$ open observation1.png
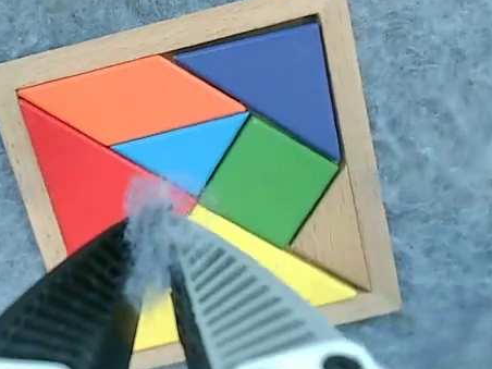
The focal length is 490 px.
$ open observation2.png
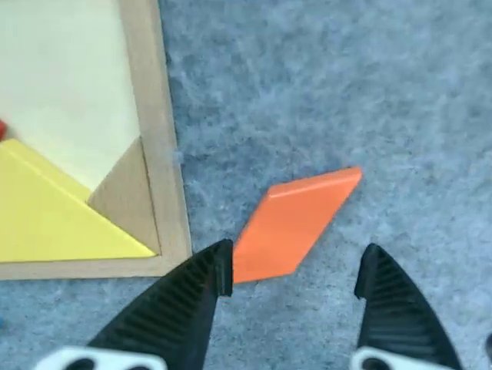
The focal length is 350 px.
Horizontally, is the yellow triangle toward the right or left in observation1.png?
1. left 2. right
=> 2.
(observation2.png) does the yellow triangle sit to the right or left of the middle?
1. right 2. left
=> 2.
